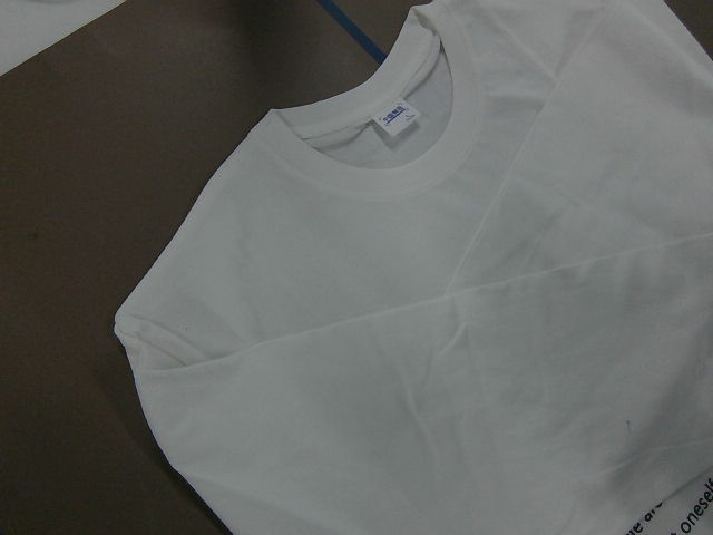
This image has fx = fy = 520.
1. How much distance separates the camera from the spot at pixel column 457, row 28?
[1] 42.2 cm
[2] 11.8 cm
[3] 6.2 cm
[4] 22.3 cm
[1] 42.2 cm
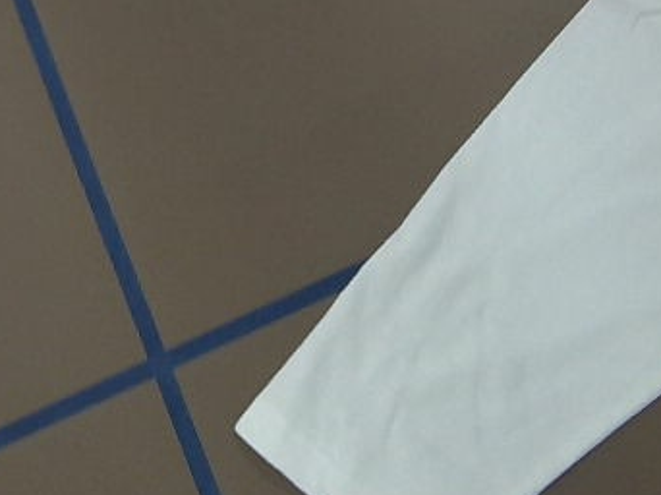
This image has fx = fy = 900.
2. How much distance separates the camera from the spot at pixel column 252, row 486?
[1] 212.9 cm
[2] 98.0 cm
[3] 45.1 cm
[3] 45.1 cm
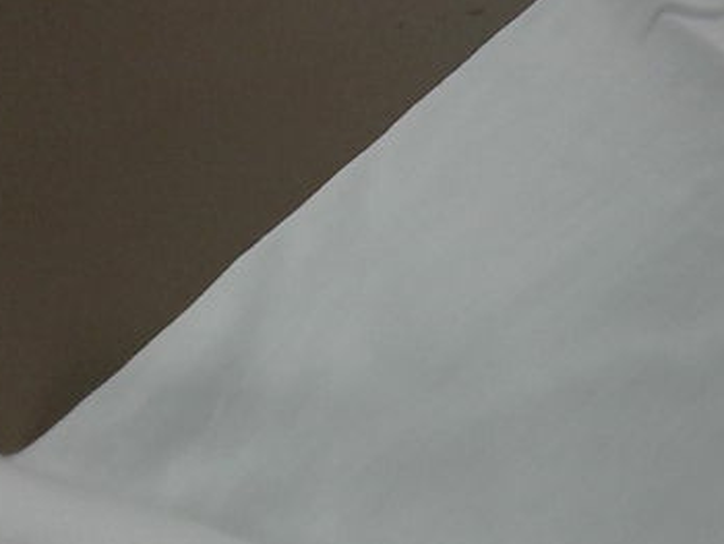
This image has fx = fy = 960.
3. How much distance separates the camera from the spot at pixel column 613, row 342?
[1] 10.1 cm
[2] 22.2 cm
[2] 22.2 cm
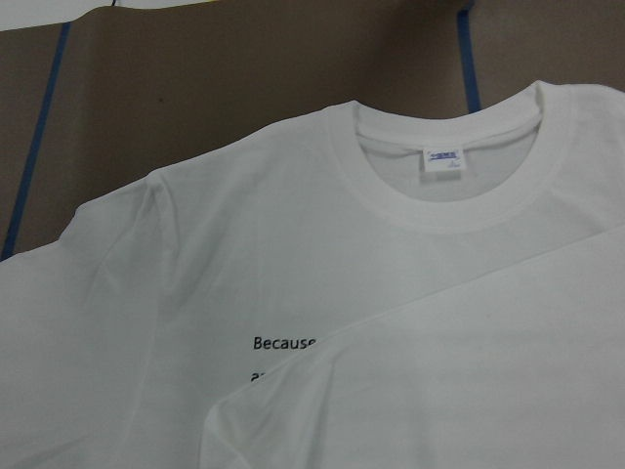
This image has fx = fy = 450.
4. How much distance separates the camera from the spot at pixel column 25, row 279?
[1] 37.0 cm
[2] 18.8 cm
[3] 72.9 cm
[1] 37.0 cm
